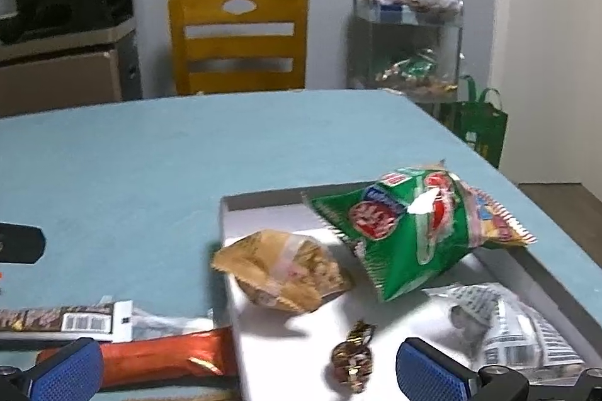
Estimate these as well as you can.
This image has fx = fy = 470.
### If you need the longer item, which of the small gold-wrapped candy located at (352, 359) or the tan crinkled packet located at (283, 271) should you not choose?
the small gold-wrapped candy

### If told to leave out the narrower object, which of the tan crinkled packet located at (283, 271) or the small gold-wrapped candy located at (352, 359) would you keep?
the tan crinkled packet

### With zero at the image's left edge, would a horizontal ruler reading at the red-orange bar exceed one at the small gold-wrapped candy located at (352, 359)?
no

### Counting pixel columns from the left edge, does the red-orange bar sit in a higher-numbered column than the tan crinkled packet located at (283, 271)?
no

